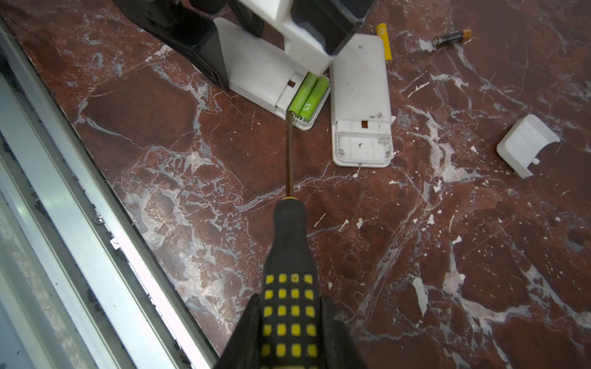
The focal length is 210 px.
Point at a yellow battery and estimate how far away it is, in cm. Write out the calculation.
Pixel: (380, 31)
Opposite edges: (380, 24), (388, 64)
Size in the image = √((388 − 380)² + (64 − 24)²) = 41 px
Real size ≈ 4.4 cm
Distance from the camera = focal length × real size / size in the image = 210 × 4.4 / 41 = 22.5 cm
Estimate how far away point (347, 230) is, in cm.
18.3
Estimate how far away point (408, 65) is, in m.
0.23
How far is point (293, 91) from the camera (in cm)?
19.0
